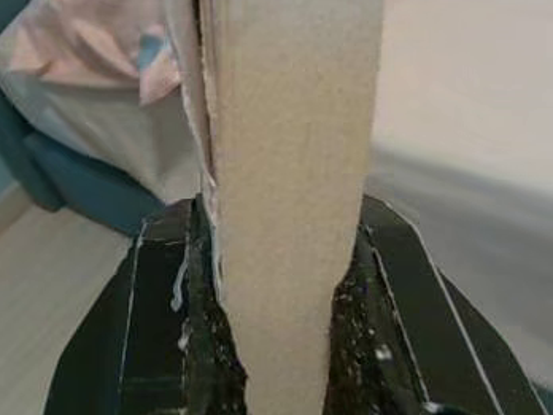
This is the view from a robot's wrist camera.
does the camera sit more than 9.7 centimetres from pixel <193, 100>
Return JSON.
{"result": false}
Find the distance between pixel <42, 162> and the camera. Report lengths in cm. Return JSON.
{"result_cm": 113.9}
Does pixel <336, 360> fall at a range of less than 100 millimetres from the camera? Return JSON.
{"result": true}
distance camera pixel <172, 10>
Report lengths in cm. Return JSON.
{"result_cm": 6.3}
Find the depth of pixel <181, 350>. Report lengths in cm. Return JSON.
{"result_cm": 6.2}
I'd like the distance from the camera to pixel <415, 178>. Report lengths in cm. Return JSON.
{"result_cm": 60.6}
